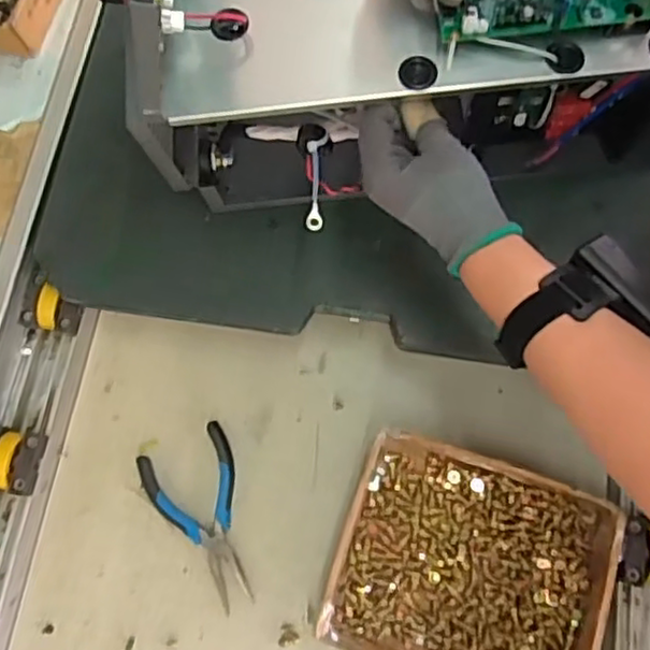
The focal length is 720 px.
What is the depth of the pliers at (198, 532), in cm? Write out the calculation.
Opposite edges: (213, 420), (228, 614)
Real size across the line of sight: about 17.4 cm
Size in the image = sqrt((228 - 213)^2 + (614 - 420)^2) = 195 px
Depth = focal length * real size / size in the image = 720 * 17.4 / 195 = 64.2 cm
